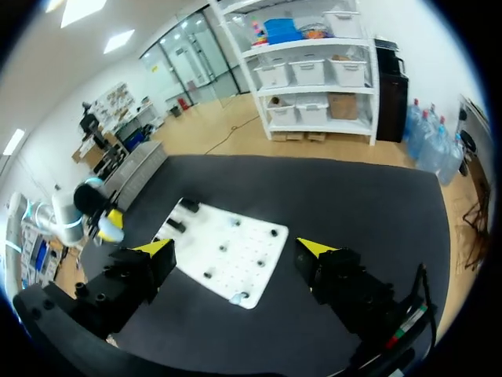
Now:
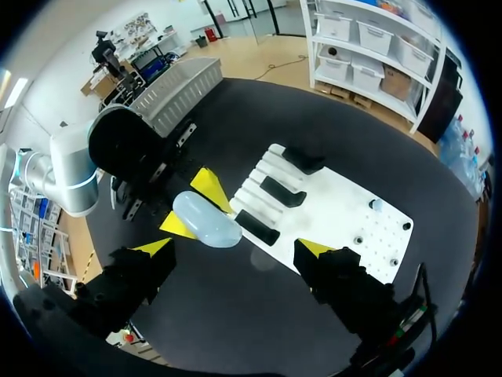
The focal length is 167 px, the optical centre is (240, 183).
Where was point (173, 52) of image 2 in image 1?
[151, 123]
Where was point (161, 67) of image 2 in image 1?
[142, 138]
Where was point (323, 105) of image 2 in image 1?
[221, 163]
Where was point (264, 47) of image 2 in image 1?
[229, 109]
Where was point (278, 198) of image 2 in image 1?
[175, 229]
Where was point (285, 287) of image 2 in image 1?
[181, 284]
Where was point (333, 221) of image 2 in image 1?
[207, 239]
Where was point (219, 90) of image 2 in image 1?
[163, 166]
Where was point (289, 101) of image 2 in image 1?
[200, 167]
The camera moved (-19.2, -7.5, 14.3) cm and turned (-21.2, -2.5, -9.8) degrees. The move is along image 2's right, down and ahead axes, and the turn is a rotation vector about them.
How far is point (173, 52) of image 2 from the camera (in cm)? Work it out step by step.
Same point in image 1: (151, 123)
Lens distortion: too large to triangulate
Estimated depth ≈ 275.9 cm
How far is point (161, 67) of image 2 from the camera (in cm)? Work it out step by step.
Same point in image 1: (142, 138)
Lens distortion: too large to triangulate
Estimated depth ≈ 261.6 cm
